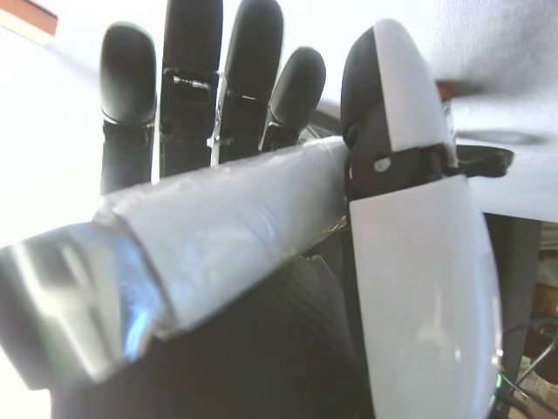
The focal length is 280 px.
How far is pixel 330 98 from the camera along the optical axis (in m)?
0.22

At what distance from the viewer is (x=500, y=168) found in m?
0.21

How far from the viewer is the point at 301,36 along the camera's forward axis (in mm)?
161

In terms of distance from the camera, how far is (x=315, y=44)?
0.16m

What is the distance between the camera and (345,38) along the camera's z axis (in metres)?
0.15
